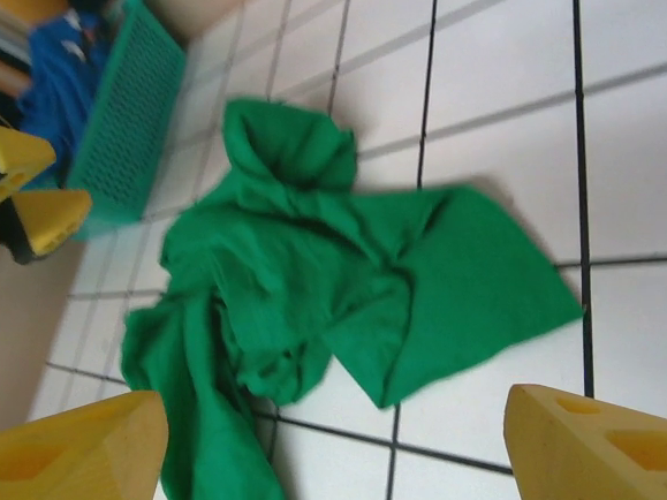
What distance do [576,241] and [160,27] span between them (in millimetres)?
621

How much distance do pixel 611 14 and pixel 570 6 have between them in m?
0.027

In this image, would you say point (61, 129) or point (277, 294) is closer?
point (277, 294)

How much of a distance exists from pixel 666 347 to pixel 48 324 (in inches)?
30.61

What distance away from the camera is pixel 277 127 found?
0.325 meters

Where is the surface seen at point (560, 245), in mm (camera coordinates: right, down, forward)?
(116, -2, 234)

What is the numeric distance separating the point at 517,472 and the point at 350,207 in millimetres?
235

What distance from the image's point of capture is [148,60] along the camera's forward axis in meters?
0.606

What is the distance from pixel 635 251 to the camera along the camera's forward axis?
0.694 ft

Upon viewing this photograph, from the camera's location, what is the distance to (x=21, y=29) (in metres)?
0.708

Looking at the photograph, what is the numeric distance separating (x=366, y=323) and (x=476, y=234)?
8.6cm

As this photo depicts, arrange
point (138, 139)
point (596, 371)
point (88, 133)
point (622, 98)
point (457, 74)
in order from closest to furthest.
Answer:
point (596, 371) → point (622, 98) → point (457, 74) → point (88, 133) → point (138, 139)

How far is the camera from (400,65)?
359 mm

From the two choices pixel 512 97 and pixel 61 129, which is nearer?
pixel 512 97

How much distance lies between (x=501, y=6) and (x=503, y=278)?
0.196m

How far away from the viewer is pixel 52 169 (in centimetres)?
64.4

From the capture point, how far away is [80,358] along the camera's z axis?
1.921 ft

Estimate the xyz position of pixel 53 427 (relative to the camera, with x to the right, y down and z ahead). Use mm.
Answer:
(-46, 29, 73)

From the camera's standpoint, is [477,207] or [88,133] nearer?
[477,207]

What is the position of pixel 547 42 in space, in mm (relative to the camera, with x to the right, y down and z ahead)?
(131, -127, 278)

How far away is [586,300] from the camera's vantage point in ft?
0.717

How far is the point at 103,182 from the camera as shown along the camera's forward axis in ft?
1.763

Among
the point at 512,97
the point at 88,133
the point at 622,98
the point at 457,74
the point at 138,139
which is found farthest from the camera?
the point at 138,139
